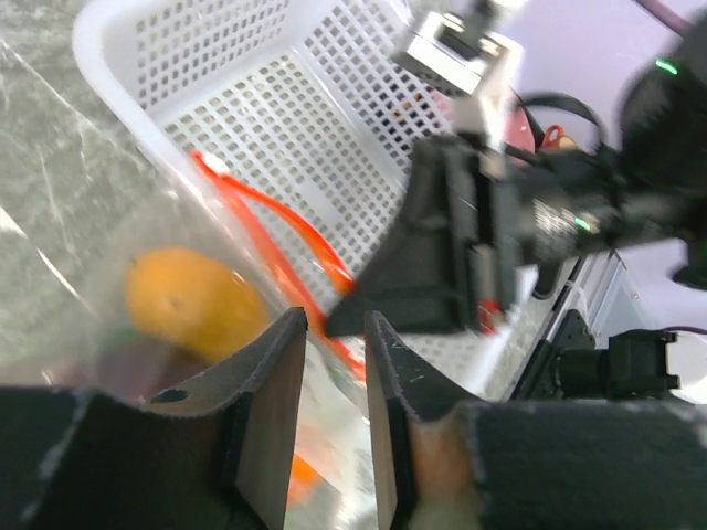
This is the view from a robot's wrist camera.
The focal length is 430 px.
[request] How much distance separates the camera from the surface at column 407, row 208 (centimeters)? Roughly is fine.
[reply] 21 cm.
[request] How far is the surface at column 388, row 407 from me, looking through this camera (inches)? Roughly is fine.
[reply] 3 in.
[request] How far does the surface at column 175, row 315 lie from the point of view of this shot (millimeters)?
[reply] 231 mm.
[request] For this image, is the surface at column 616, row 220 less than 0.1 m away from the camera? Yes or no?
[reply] No.
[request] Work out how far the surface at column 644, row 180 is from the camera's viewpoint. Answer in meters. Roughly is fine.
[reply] 0.21 m.
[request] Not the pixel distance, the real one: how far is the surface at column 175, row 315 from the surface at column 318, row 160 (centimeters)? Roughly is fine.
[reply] 23 cm.
